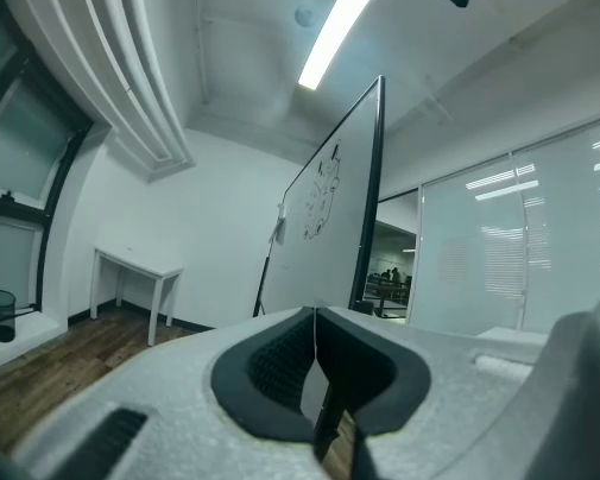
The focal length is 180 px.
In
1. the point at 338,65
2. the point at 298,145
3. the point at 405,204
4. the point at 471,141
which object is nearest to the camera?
the point at 471,141

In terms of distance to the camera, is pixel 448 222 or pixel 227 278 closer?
pixel 448 222

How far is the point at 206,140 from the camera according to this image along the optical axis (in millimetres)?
2163

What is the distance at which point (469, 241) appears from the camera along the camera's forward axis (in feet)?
4.353

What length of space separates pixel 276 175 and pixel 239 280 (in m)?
1.512

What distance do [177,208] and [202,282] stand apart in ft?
3.195

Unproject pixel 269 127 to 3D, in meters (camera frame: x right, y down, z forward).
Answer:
(-0.517, -1.770, 2.514)

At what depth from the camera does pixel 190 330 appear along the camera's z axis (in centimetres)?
201.9

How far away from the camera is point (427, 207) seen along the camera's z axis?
73.03 inches

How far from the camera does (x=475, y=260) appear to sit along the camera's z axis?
124.2cm

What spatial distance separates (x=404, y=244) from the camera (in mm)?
3309

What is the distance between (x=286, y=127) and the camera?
102.44 inches

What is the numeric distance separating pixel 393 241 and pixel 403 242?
26.0 cm

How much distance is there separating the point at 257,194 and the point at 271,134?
1.058 metres

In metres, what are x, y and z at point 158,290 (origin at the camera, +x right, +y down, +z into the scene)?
(-1.319, 0.493, 1.446)

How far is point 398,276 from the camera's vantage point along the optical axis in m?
3.232

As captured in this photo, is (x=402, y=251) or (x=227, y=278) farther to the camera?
(x=402, y=251)

